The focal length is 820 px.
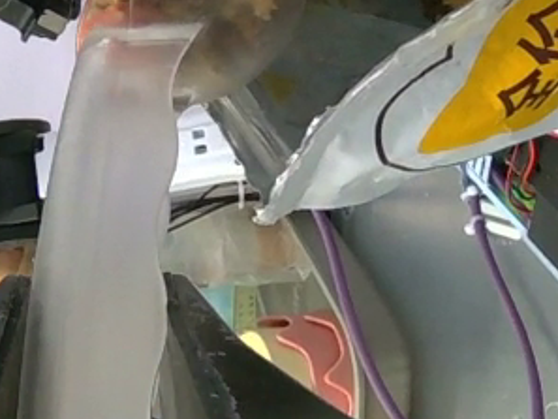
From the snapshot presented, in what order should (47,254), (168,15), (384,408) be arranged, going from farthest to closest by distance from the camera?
(384,408) > (168,15) > (47,254)

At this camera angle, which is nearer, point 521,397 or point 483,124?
point 483,124

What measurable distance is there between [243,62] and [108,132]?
0.125 ft

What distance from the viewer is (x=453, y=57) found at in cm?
18.8

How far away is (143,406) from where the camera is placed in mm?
118

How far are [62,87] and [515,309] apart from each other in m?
0.461

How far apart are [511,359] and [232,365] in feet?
1.899

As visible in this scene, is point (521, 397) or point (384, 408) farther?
point (384, 408)

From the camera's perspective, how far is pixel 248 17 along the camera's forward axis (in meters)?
0.165

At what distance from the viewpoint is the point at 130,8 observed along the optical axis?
0.154 metres

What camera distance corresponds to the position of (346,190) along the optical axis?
0.222 m

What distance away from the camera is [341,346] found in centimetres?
85.5

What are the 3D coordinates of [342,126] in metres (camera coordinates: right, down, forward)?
(0.014, -0.019, 0.197)

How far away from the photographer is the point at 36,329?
119 mm

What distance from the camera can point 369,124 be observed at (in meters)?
0.199

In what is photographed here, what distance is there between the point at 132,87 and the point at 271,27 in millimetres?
36

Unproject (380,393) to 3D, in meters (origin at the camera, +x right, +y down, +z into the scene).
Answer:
(0.086, 0.166, 0.778)

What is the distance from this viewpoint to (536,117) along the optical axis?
0.213m

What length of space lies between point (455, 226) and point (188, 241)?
0.344 metres

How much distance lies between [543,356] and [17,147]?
388 millimetres

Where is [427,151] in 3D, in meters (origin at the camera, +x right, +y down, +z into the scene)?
(0.035, -0.015, 0.214)

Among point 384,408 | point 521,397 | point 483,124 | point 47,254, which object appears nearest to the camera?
point 47,254
